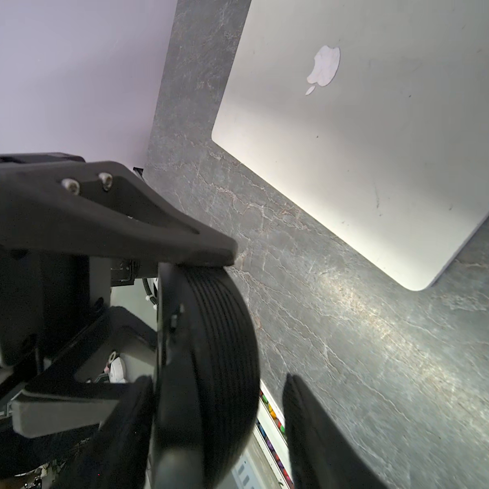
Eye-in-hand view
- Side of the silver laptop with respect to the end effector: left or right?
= right
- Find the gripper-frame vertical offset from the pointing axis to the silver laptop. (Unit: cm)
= up: 6.4
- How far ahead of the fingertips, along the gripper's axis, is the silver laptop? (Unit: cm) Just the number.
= 13.4
